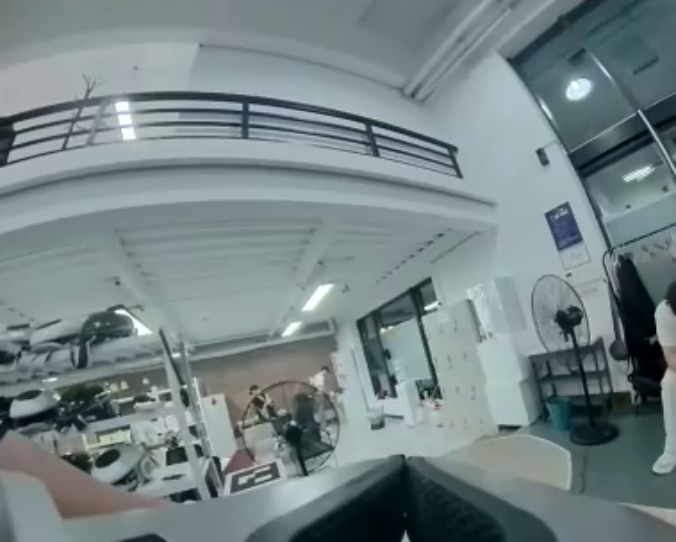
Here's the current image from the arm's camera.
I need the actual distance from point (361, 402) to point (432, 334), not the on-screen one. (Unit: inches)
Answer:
approximately 132.7 inches
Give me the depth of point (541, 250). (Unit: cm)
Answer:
approximately 255.6 centimeters
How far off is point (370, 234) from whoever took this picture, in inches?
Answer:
approximately 139.6 inches
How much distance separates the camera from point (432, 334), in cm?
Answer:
approximately 369.8 centimeters
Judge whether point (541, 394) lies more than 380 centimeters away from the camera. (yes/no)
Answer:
no
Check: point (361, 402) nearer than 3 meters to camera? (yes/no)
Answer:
no
